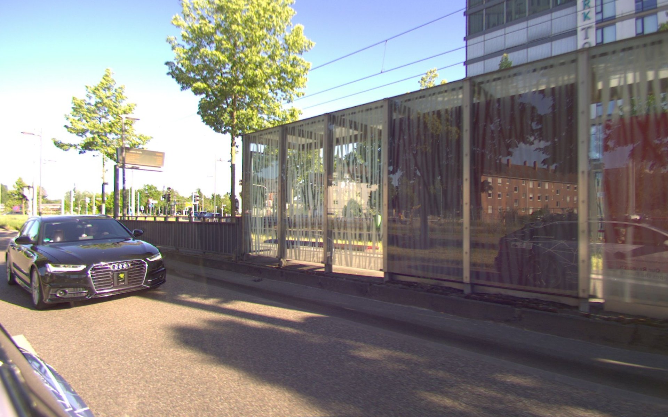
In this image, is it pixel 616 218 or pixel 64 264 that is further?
pixel 64 264

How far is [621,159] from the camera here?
3.52 meters

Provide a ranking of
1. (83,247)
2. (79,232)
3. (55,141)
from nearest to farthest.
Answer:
(83,247)
(79,232)
(55,141)

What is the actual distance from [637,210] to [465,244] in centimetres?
170

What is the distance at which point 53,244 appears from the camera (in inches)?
249

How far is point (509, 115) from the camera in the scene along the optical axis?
165 inches

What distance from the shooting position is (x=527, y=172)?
406 cm

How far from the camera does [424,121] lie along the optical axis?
4911 mm

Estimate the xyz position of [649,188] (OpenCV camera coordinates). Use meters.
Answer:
(3.15, -0.18, 3.41)

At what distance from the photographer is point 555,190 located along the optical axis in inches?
152

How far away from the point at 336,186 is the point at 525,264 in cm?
296

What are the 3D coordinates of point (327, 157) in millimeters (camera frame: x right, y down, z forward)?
(-26, -818, 5905)

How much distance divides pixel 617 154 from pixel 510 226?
1.24m

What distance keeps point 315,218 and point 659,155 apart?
4.60 m

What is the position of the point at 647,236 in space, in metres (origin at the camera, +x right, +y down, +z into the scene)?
(3.11, 0.28, 3.39)

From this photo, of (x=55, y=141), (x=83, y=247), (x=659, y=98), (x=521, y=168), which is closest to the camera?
(x=659, y=98)

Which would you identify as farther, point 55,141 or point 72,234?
point 55,141

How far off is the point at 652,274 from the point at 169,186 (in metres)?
33.4

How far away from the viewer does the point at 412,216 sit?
4.99 metres

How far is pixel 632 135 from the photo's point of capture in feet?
11.3

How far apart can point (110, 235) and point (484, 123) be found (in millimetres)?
7557

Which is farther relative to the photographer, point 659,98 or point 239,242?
point 239,242

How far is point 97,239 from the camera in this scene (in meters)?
7.00
